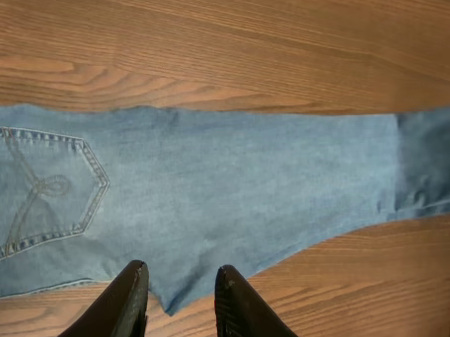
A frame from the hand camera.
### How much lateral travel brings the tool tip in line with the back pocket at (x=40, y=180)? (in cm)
Roughly 16.2cm left for the back pocket at (x=40, y=180).

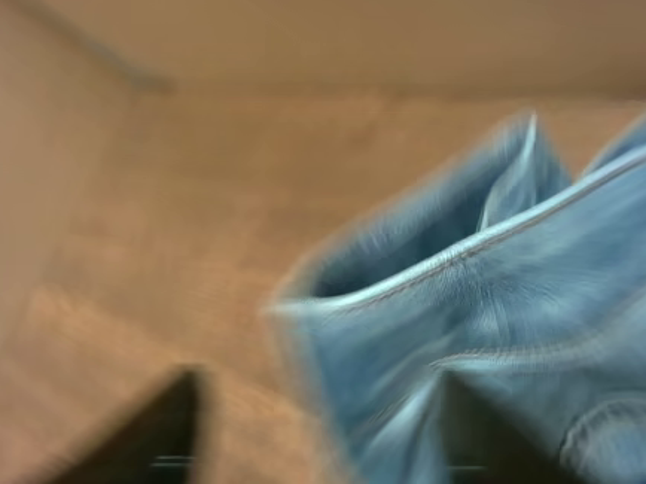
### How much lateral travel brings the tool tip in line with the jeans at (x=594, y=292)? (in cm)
Roughly 21.1cm right for the jeans at (x=594, y=292).

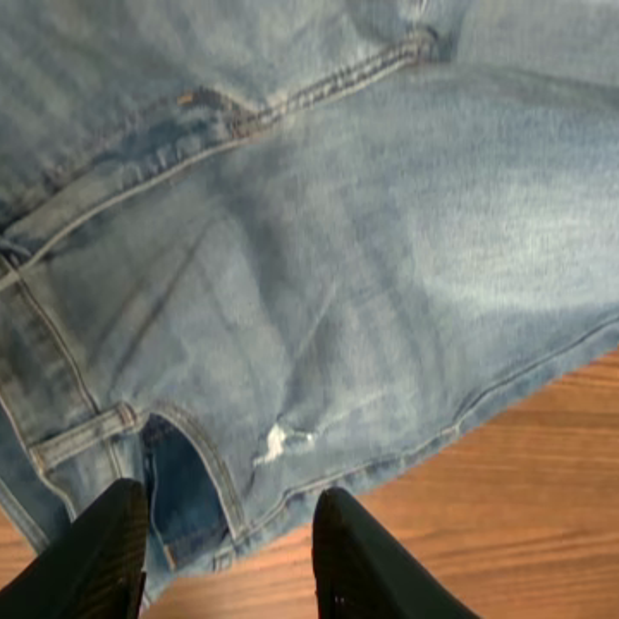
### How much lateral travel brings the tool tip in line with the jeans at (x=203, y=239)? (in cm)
Roughly 1.5cm left for the jeans at (x=203, y=239).

